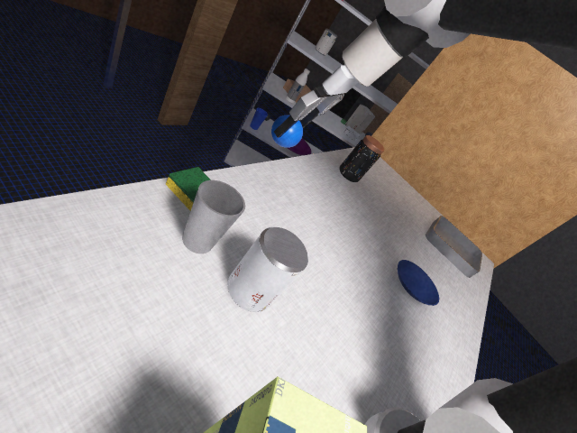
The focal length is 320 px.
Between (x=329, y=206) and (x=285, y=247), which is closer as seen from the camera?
(x=285, y=247)

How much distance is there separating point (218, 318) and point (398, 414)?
0.272m

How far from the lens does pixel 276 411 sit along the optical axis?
0.178 m

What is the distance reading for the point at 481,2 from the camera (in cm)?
34.2

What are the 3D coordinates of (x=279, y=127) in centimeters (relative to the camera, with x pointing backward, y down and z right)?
(-57.3, -15.9, -1.7)

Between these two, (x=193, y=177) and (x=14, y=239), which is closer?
(x=14, y=239)

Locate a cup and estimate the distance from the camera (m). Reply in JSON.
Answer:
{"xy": [209, 221], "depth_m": 0.422}

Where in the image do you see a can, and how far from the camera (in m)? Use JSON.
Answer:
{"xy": [267, 269], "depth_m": 0.396}

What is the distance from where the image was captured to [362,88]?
165.0cm

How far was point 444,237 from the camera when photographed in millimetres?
1033

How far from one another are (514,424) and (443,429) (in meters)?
0.063

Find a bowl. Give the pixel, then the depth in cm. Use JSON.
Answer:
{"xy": [417, 282], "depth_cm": 74.7}

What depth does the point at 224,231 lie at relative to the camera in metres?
0.447

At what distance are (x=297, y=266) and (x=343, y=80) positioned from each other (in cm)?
29.2

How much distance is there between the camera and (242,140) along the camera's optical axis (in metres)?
2.219

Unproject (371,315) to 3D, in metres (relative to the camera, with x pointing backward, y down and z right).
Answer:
(-0.588, 0.182, 0.154)

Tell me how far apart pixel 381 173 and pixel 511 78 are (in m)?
0.469

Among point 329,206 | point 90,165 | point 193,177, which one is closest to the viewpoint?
point 193,177

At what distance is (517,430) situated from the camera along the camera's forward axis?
0.285m

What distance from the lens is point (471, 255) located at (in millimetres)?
1052

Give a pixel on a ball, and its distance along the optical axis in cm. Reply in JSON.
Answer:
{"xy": [288, 134], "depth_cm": 58.7}
